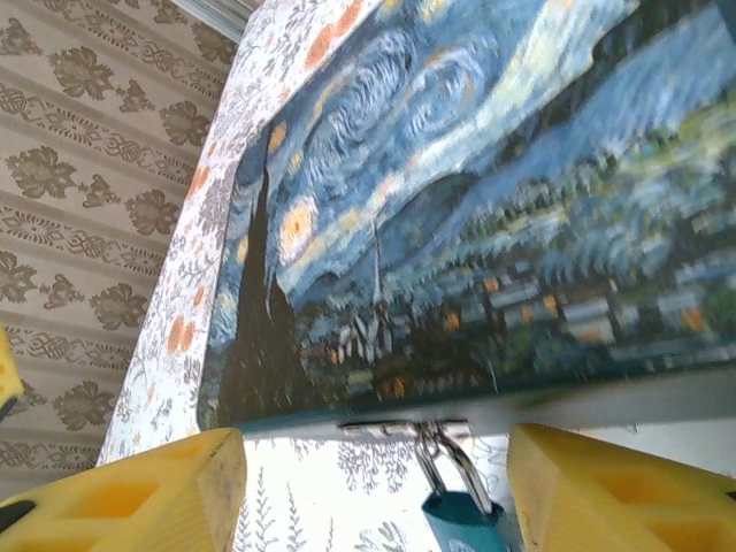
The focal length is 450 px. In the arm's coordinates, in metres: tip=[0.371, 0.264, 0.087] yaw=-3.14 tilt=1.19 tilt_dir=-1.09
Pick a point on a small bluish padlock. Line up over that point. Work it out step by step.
Small bluish padlock: pixel (468, 522)
Spot straight below the gripper: (377, 446)
Gap right in the picture ≈ -0.013 m, ignoring height (the point only appears right of the landing spot because of the viewpoint)
Gap up in the picture ≈ -0.014 m
Picture right, in the arm's axes = (cos(yaw), sin(yaw)) = (cos(-3.14), sin(-3.14)) = (-1.000, -0.002)
Picture up, in the arm's axes = (-sin(yaw), cos(yaw)) = (0.002, -1.000)
Move = gap right × picture right + gap up × picture up = -0.013 × (-1.000, -0.002) + (-0.014) × (0.002, -1.000) = (0.013, 0.014) m
New position = tip + move = (0.371, 0.264) + (0.013, 0.014) = (0.384, 0.278) m
Length of the move = √(0.013² + 0.014²) = 0.019 m
Lined up to begin with (within 0.02 m)? 0.019 < 0.02, so yes
